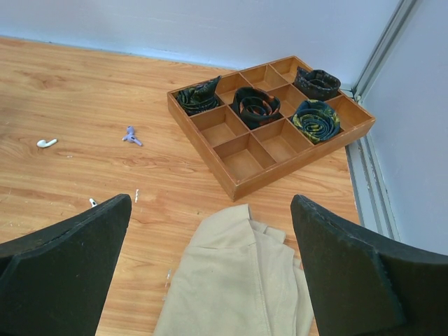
The distance from the gripper fingertips to the wooden tray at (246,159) is what, in cm? 37.2 centimetres, roughly.
How far does the TCP still need to travel forward to reach the level of the beige cloth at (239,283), in cm? 2.5 centimetres ahead.
In this wrist-cam shot, is the beige cloth on the left or the right side of the fingers? Going by the photo, right.
